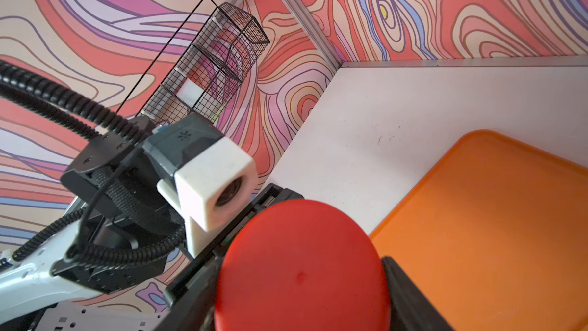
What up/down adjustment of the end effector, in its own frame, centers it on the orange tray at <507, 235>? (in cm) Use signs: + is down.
15.2

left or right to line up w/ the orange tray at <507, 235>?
right

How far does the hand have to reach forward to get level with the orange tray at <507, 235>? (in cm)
15.8

